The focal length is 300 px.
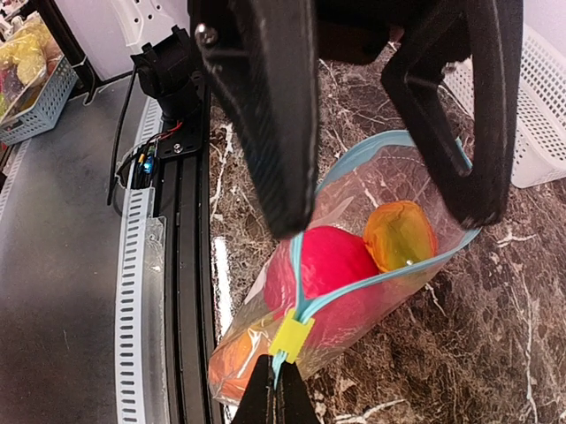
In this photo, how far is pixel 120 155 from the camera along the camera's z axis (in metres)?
0.446

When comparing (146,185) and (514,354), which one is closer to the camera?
(514,354)

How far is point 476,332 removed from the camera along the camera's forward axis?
255 millimetres

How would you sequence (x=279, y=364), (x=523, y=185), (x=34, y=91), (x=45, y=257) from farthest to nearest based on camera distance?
(x=34, y=91) → (x=45, y=257) → (x=523, y=185) → (x=279, y=364)

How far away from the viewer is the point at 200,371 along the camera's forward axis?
277mm

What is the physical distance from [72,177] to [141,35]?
281 millimetres

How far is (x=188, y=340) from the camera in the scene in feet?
0.969

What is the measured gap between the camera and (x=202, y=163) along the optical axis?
1.351 ft

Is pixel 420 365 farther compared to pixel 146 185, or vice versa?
pixel 146 185

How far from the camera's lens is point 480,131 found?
6.2 cm

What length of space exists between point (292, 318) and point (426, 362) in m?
0.253

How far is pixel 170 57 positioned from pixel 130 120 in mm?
196

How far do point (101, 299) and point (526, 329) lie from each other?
1.672 feet

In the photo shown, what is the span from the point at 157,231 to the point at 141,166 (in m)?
0.127

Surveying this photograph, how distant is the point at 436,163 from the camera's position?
8.0 cm

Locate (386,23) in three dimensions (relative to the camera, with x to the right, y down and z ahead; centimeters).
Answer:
(4.1, -7.0, 9.2)

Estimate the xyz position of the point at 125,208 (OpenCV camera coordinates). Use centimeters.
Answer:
(-21.0, -0.6, 39.1)

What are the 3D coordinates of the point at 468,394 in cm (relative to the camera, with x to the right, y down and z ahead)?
(19.6, 18.4, 22.5)

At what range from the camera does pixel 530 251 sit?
282 mm

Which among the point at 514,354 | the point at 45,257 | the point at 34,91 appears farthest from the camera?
the point at 34,91

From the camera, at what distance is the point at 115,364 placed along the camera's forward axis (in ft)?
0.939

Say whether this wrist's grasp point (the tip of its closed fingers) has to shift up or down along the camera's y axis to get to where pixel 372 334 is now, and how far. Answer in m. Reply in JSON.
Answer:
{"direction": "down", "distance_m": 0.069}

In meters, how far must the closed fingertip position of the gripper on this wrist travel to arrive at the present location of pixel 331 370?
0.206

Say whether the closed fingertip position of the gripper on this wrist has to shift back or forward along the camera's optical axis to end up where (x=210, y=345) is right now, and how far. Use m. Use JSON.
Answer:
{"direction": "forward", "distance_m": 0.198}

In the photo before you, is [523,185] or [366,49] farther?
[523,185]

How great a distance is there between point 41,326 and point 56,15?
56.8cm

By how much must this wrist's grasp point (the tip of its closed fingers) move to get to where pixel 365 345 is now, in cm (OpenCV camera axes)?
(8.9, 8.0, 17.7)
